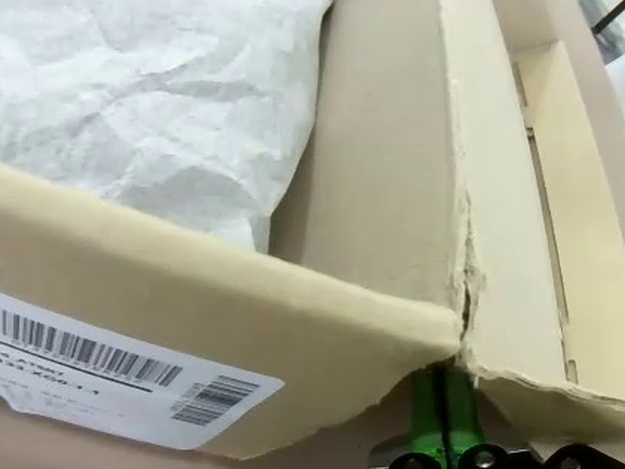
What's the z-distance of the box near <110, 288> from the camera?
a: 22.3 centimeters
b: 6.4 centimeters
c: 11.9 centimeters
b
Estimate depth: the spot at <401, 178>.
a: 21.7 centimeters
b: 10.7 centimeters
b
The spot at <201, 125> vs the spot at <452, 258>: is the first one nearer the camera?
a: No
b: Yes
a
